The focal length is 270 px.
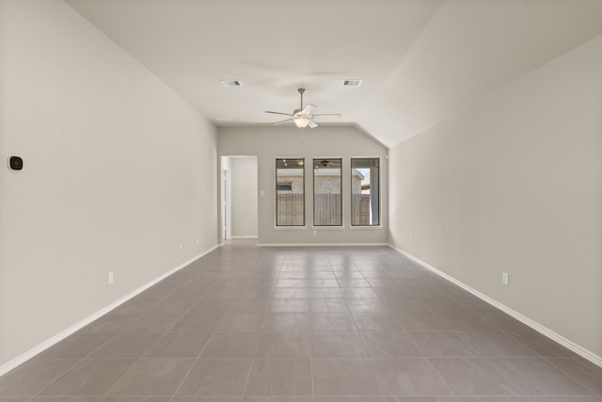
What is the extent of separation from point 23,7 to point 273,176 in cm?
534

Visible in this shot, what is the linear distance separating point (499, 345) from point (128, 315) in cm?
355

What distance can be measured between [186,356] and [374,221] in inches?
232

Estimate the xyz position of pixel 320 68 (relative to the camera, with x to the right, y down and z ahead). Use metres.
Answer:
(0.27, -1.85, 3.84)

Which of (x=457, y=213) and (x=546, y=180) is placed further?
(x=457, y=213)

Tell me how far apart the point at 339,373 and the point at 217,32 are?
11.3 feet

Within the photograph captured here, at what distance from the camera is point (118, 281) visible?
10.5 ft

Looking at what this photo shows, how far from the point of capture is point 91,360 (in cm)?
213

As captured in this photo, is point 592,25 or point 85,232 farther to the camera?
point 85,232

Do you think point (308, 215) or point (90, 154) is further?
point (308, 215)

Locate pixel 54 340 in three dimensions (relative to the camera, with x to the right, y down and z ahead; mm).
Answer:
(-2113, 1191, 2352)

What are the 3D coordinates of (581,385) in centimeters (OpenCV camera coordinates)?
(187, 123, 183)

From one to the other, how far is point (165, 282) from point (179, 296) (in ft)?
2.26

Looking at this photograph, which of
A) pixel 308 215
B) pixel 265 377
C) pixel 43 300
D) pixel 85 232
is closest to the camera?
pixel 265 377

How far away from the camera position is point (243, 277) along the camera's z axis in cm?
435

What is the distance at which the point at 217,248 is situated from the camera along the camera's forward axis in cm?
690

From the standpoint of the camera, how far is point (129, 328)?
2652 millimetres

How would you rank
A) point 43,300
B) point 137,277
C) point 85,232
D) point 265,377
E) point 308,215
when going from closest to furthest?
1. point 265,377
2. point 43,300
3. point 85,232
4. point 137,277
5. point 308,215

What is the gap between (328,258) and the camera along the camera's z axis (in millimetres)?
5656

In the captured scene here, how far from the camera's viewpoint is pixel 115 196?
3.14 meters

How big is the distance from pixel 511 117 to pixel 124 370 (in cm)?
419

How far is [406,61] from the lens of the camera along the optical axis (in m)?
3.60

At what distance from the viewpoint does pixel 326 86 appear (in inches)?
176
